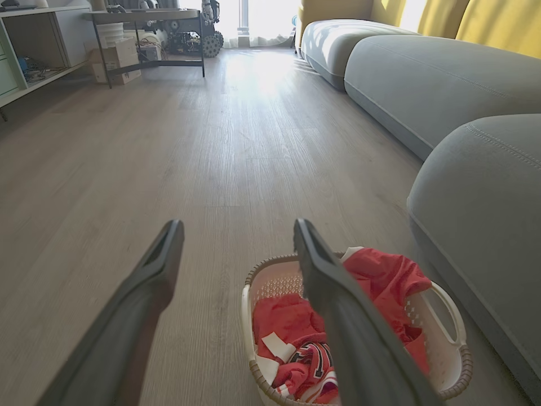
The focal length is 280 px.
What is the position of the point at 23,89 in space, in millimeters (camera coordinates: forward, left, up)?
(1258, 1276, 585)

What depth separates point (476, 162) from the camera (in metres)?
0.510

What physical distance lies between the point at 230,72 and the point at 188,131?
4.321ft

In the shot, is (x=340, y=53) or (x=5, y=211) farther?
(x=340, y=53)

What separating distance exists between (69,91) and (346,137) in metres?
2.000

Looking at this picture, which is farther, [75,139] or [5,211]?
[75,139]

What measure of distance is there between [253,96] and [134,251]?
1.417m

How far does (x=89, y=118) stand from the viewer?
4.746 ft

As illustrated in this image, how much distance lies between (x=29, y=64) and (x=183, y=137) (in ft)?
4.105

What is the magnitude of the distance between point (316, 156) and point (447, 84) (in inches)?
19.18

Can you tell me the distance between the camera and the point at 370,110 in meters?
1.412

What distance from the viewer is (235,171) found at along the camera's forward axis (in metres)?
1.023

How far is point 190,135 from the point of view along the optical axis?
50.28 inches

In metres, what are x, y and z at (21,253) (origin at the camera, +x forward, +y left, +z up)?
(0.663, 0.661, -0.136)

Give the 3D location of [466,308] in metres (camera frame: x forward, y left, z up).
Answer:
(0.547, -0.370, -0.199)

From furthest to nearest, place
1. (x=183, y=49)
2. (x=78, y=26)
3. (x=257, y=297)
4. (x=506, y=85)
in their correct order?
(x=183, y=49)
(x=78, y=26)
(x=506, y=85)
(x=257, y=297)

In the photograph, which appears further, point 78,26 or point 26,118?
point 78,26

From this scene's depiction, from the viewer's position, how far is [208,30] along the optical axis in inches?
113.85

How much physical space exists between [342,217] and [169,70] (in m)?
2.323

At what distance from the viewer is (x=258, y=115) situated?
4.944 ft

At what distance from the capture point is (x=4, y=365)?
0.453m

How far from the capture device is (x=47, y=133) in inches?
50.04

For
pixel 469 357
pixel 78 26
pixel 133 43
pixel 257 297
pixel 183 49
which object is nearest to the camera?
pixel 469 357
